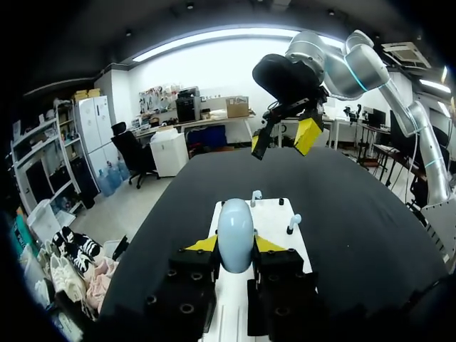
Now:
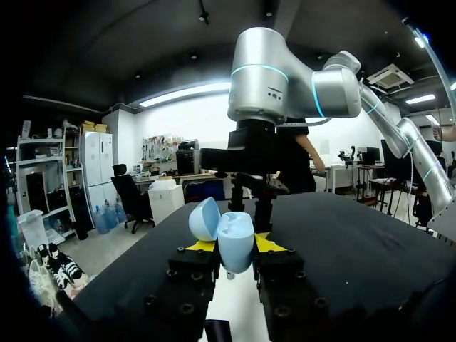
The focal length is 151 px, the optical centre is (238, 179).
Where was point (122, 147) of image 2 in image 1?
[118, 105]
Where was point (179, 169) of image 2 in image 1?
[179, 117]
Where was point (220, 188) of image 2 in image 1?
[222, 133]
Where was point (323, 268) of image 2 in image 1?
[330, 229]
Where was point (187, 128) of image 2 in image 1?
[185, 75]
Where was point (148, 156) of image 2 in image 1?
[146, 108]
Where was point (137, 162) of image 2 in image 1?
[136, 116]
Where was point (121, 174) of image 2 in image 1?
[121, 133]
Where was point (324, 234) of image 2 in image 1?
[331, 195]
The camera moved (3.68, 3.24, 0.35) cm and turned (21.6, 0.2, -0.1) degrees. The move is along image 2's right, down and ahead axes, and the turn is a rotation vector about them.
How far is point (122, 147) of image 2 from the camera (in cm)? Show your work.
Match in image 1: (118, 105)
Lens distortion: too large to triangulate
Depth by eye: about 267.9 cm
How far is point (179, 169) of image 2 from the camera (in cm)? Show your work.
Match in image 1: (179, 117)
Lens distortion: too large to triangulate
Depth by eye: about 256.8 cm
